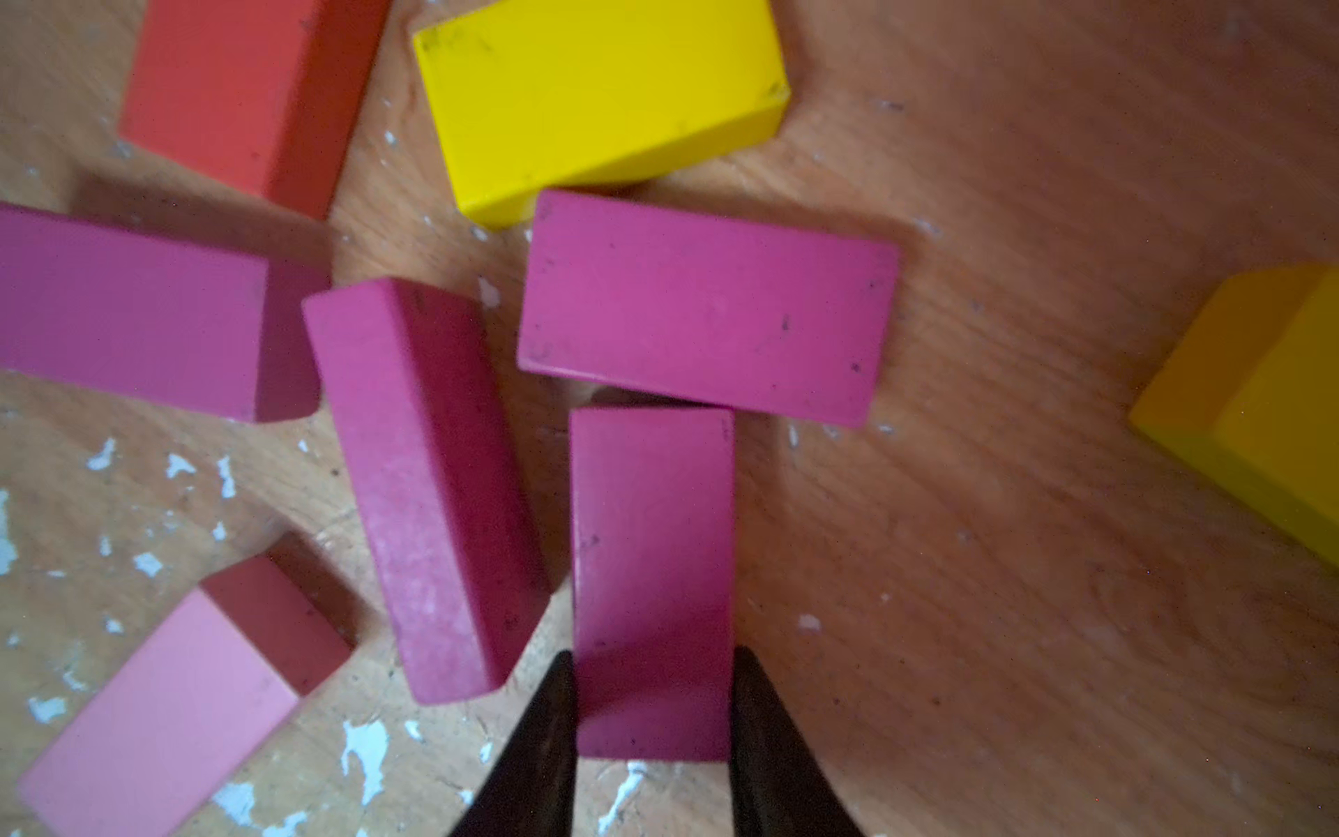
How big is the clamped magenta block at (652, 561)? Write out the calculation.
Physical size ≈ 5.9 cm
Edges: (652, 407), (654, 760)
Size in pixels = √((654 - 652)² + (760 - 407)²) = 353 px
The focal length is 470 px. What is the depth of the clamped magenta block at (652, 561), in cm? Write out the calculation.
Depth = focal length × physical size / size in pixels = 470 × 5.9 / 353 = 7.9 cm
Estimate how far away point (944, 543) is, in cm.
9.5
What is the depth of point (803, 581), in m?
0.097
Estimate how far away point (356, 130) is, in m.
0.097
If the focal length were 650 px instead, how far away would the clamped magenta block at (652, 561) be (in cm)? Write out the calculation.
Depth = focal length × physical size / size in pixels = 650 × 5.9 / 353 = 10.9 cm
